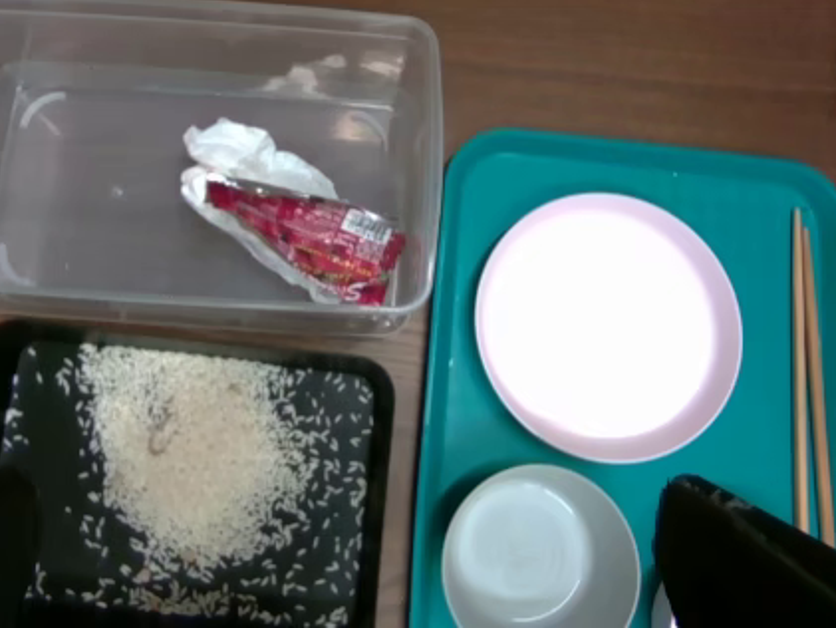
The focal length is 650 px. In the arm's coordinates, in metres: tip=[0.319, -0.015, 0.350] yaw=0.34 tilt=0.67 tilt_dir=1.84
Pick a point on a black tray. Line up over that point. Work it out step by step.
Black tray: pixel (12, 370)
Where the gripper would land: (320, 433)
Offset right in the image: about -0.212 m
Offset up in the image: about 0.039 m
Image right, in the arm's axes = (cos(yaw), sin(yaw)) = (cos(0.34), sin(0.34)) = (0.943, 0.333)
Image up, in the arm's axes = (-sin(yaw), cos(yaw)) = (-0.333, 0.943)
Move = offset right * image right + offset up * image up = -0.212 * (0.943, 0.333) + 0.039 * (-0.333, 0.943) = (-0.213, -0.034) m
Goal = tip + move = (0.319, -0.015) + (-0.213, -0.034) = (0.106, -0.049) m
Distance to move = sqrt((-0.213)^2 + (-0.034)^2) = 0.216 m
Lined up to begin with (within 0.02 m)? 0.216 >= 0.02, so no
